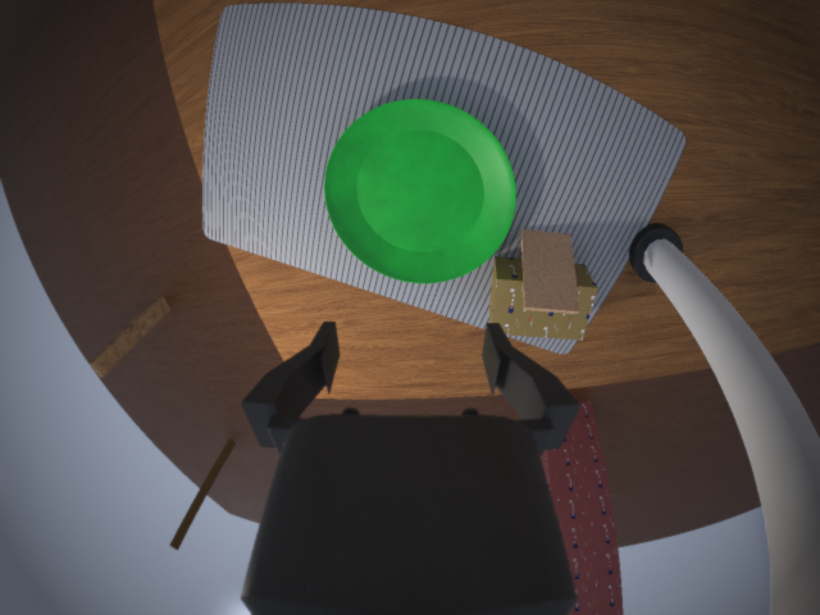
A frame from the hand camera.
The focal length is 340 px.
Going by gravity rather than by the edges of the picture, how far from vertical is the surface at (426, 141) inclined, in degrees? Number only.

90

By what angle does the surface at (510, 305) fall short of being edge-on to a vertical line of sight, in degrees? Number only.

90

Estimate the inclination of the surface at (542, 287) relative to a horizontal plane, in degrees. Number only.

60

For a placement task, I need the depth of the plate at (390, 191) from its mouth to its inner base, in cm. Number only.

2.2

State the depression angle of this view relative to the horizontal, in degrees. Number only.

55

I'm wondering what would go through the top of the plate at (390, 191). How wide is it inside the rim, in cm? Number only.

25.5

